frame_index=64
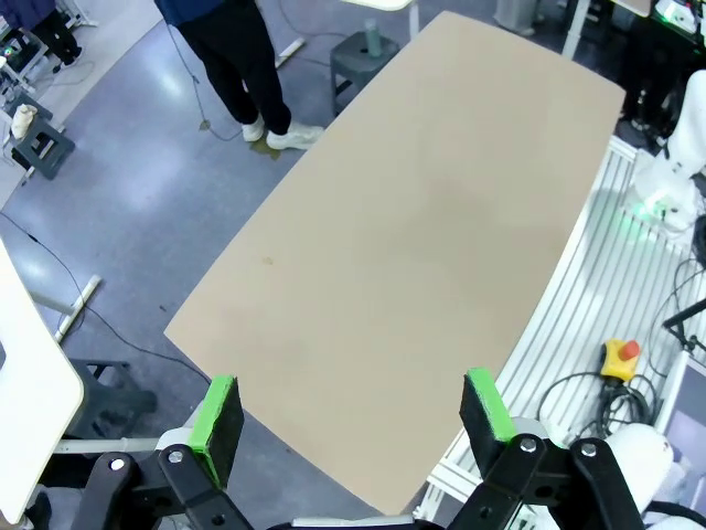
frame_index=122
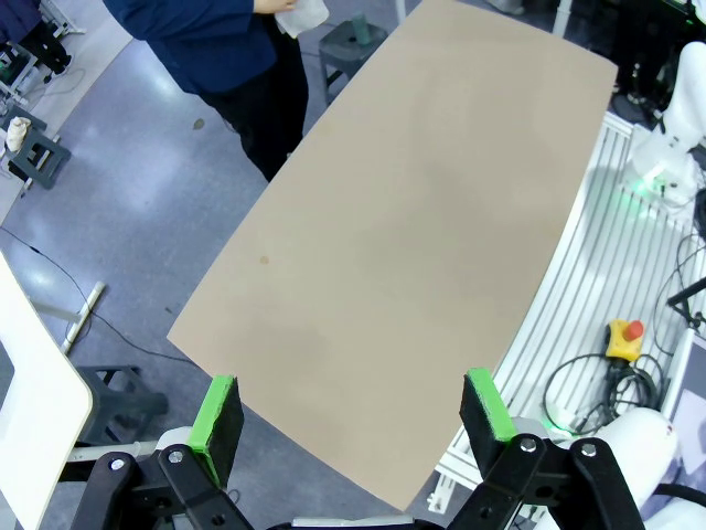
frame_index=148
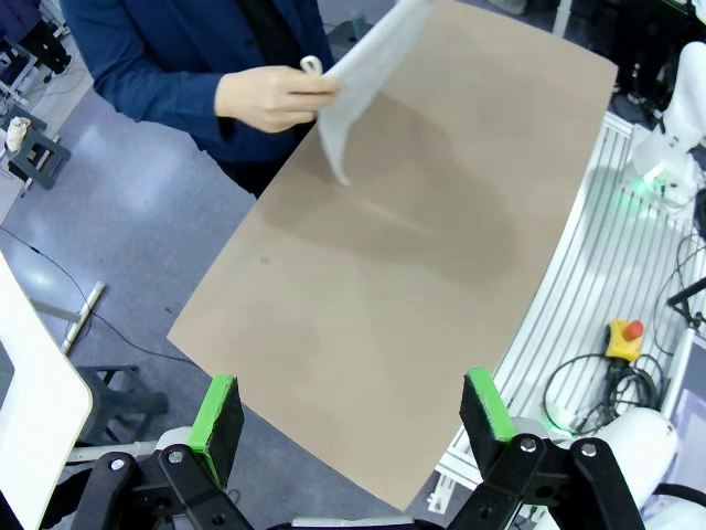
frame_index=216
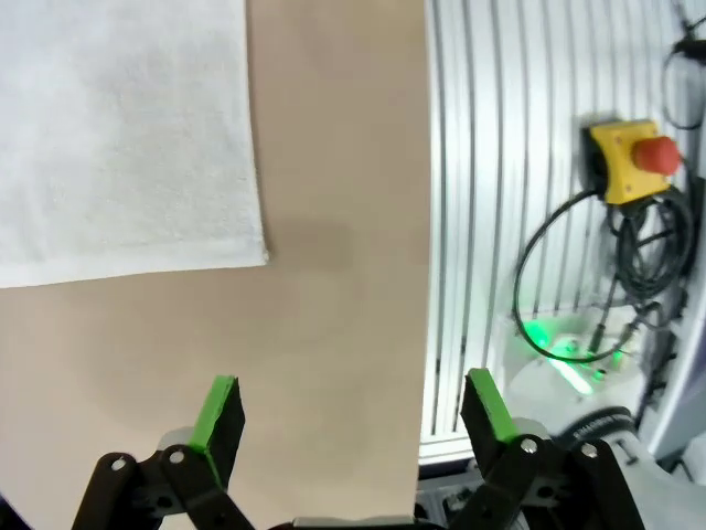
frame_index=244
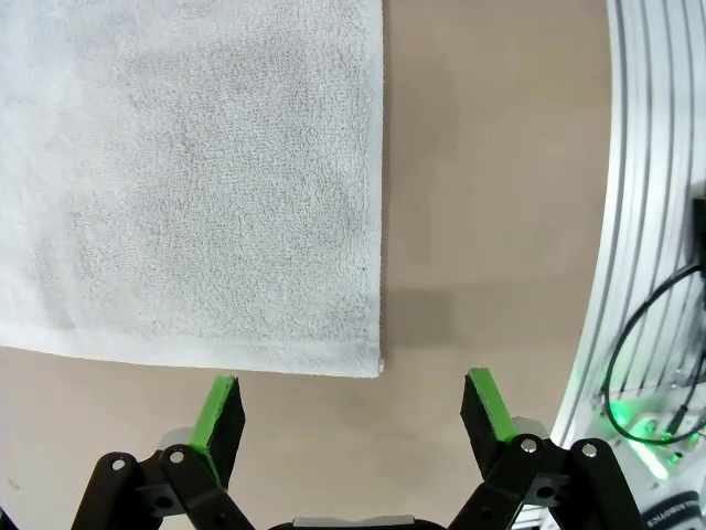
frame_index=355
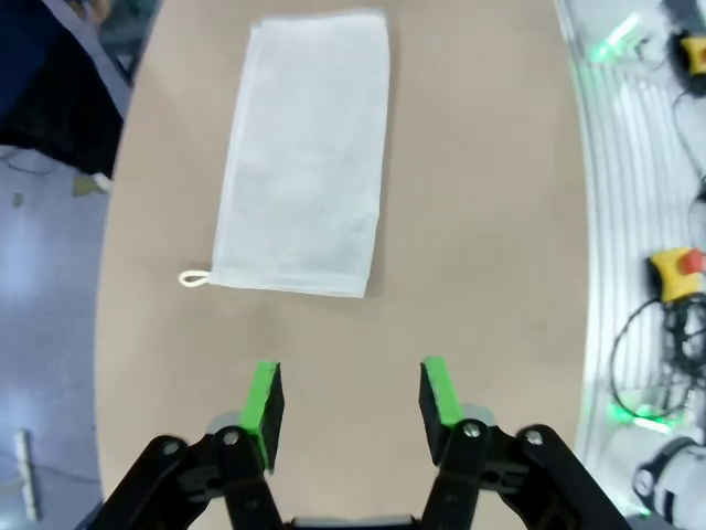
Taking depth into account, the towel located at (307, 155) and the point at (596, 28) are 62 cm apart.
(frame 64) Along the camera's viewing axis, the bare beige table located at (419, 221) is 80 cm out.
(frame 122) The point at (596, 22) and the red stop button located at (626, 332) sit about 234 cm from each other.
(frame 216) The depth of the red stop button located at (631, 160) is 31 cm.
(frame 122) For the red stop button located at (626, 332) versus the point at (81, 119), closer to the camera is the red stop button located at (626, 332).
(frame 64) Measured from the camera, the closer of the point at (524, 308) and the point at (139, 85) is the point at (524, 308).
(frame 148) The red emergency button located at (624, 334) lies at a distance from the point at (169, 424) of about 183 cm.
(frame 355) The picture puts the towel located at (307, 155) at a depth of 44 cm.
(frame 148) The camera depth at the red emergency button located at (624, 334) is 70 cm.
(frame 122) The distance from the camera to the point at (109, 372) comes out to 160 cm.
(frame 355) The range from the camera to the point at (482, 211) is 43 cm.
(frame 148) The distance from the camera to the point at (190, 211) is 197 cm.
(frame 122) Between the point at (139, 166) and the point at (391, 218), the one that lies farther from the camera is the point at (139, 166).
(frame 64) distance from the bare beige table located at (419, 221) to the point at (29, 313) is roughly 109 cm
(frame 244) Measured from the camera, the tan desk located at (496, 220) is 16 cm away.
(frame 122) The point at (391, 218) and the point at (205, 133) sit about 177 cm from each other.
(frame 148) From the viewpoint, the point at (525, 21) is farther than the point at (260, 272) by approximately 121 cm.
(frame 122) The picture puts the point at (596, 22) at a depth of 188 cm.
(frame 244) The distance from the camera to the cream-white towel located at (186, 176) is 16 cm.
